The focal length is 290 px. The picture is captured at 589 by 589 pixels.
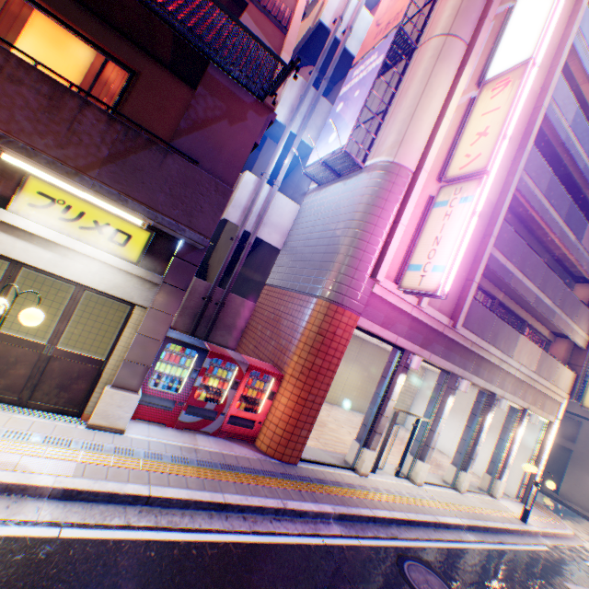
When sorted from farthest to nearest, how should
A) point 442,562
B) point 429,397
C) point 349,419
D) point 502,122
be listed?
point 429,397 > point 349,419 > point 502,122 > point 442,562

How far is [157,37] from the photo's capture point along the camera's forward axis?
5367 mm

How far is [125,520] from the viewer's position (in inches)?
176

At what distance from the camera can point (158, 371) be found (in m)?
7.57

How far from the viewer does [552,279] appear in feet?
41.9

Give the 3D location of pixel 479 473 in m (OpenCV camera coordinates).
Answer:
(10.27, 9.96, 16.39)

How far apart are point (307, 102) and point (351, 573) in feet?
48.9

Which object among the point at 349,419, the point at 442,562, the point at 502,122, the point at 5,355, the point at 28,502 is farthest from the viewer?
the point at 349,419

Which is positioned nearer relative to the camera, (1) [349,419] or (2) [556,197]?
(2) [556,197]

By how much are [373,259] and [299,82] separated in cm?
874

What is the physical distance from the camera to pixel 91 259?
5547 millimetres

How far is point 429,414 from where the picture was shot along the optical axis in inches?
441

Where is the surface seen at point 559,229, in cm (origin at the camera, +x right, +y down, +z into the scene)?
(1124, -276, 1252)

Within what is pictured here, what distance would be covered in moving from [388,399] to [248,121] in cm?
874

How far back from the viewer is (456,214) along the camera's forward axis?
7.89 metres

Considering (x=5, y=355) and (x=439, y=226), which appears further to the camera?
(x=439, y=226)

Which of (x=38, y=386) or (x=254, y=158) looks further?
(x=254, y=158)

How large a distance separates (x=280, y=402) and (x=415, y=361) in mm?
4492

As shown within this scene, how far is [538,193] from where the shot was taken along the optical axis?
11539mm

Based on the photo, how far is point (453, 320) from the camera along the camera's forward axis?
10.1 meters

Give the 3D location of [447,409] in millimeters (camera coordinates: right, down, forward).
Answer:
(5703, 4299, 10961)

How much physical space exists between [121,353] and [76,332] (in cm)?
324

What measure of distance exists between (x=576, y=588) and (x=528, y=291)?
9498 millimetres
